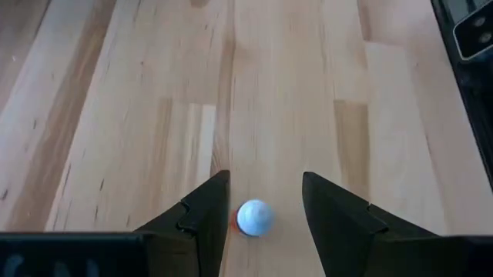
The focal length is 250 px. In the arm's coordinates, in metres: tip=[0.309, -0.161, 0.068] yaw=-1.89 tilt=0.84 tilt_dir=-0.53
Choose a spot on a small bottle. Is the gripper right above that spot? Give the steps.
Small bottle: pixel (254, 216)
Going straight down, the gripper lands at: (258, 196)
Error right in the picture ≈ -0.003 m
Error up in the picture ≈ -0.010 m
Picture right, in the arm's axes = (cos(yaw), sin(yaw)) = (cos(-1.89), sin(-1.89)) = (-0.314, -0.949)
Picture up, in the arm's axes = (-sin(yaw), cos(yaw)) = (0.949, -0.314)
Move = error right * picture right + error up * picture up = -0.003 * (-0.314, -0.949) + (-0.010) * (0.949, -0.314) = (-0.009, 0.006) m
Goal = tip + move = (0.309, -0.161) + (-0.009, 0.006) = (0.300, -0.155) m
Length of the move = sqrt((-0.009)^2 + 0.006^2) = 0.011 m
Lined up (within 0.02 m)? 0.011 < 0.02, so yes
